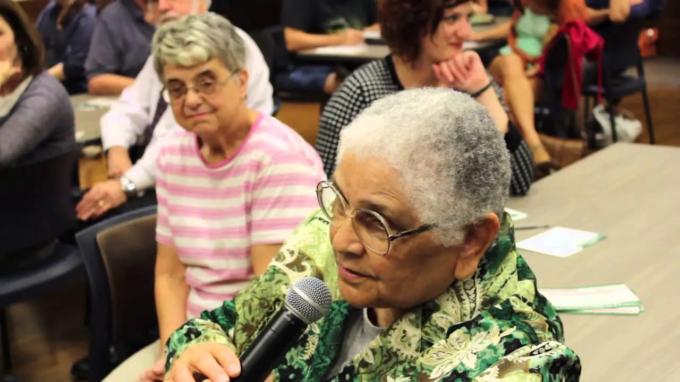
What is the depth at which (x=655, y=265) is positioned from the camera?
78.4 inches

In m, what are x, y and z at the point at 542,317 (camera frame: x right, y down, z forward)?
(0.32, 0.20, 1.21)

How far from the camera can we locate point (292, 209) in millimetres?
1927

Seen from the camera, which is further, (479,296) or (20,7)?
(20,7)

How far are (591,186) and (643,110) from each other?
14.7 feet

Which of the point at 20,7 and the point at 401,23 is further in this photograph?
the point at 20,7

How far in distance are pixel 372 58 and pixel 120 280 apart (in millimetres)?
2652

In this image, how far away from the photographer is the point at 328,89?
4.98 m

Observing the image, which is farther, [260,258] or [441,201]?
[260,258]

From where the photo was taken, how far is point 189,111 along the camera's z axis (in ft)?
6.61

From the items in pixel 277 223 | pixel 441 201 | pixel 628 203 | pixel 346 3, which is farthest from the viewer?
pixel 346 3

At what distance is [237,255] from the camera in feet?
6.55

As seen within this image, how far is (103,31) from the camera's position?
13.4 feet

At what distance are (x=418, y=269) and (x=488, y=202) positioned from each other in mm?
153

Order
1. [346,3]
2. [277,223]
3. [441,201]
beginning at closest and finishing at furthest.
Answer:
[441,201] → [277,223] → [346,3]

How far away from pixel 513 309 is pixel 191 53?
116cm

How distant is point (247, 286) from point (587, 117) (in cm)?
439

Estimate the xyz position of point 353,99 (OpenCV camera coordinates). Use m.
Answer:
(0.05, -0.32, 2.62)

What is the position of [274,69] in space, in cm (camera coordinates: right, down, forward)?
(-44, -82, 511)

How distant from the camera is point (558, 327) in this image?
1.24 m

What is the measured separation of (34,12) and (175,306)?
20.8 ft

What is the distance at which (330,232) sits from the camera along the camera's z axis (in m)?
1.30

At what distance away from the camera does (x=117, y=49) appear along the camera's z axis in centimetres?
413
